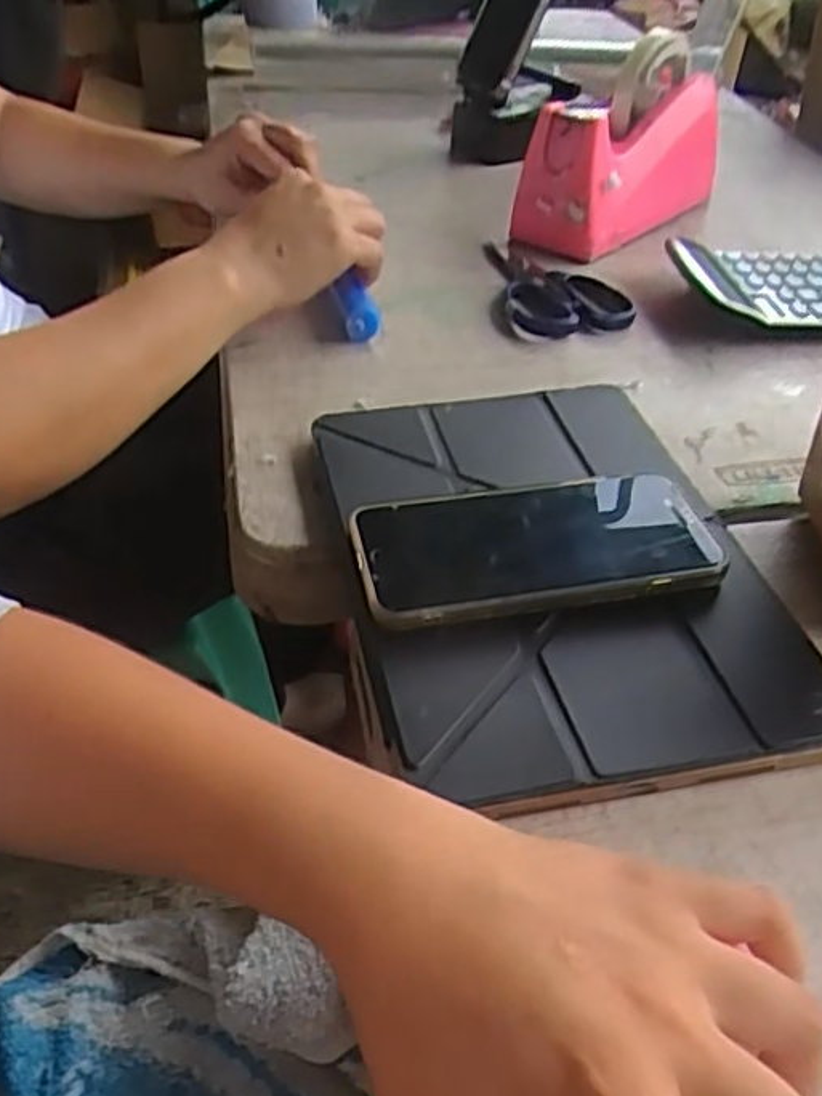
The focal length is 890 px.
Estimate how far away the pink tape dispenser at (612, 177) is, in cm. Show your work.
Edge pixels: (521, 168), (715, 168)
True size across the line of sight: about 16.3 cm
Size in the image = 715 - 521 = 194 px
Depth = focal length * true size / size in the image = 890 * 16.3 / 194 = 74.8 cm
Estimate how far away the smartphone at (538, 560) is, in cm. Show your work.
Edge pixels: (357, 570), (707, 527)
True size across the line of sight: about 16.1 cm
Size in the image = sqrt((707 - 357)^2 + (570 - 527)^2) = 353 px
Depth = focal length * true size / size in the image = 890 * 16.1 / 353 = 40.6 cm
